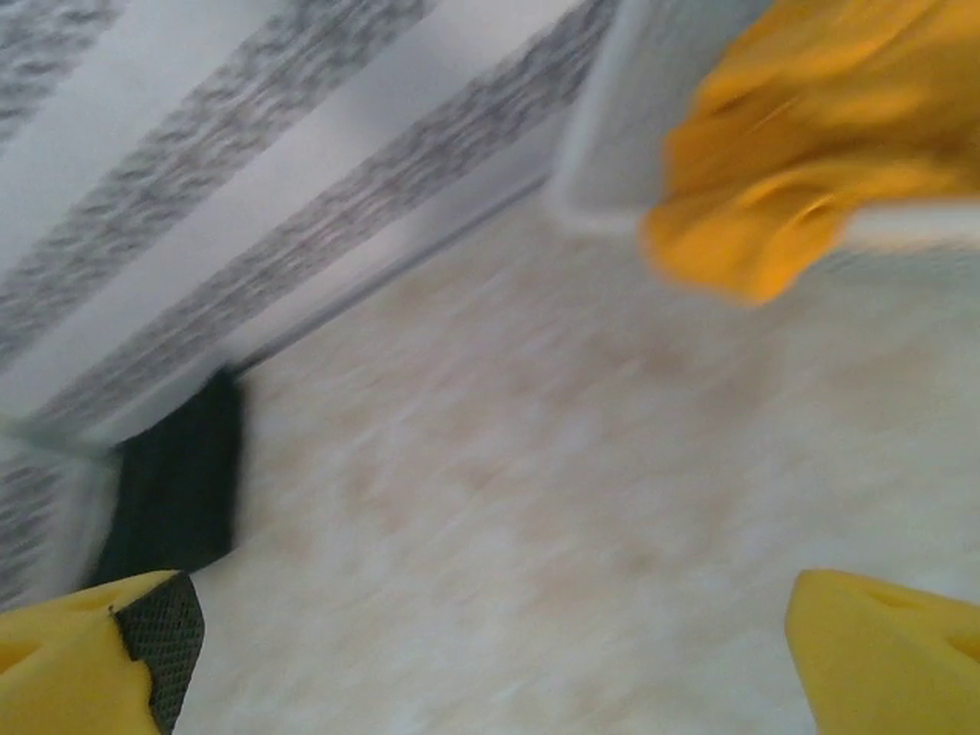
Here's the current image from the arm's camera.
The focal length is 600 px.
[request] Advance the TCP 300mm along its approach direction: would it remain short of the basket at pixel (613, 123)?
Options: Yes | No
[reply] Yes
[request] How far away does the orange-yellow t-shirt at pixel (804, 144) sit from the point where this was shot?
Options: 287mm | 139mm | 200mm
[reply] 287mm
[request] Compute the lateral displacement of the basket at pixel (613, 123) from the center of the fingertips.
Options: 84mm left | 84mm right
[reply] 84mm right
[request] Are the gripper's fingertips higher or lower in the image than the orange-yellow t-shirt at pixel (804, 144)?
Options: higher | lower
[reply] lower
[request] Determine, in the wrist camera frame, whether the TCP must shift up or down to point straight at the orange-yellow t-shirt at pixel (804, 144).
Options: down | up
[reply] up
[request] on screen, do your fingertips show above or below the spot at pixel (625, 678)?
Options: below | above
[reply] above
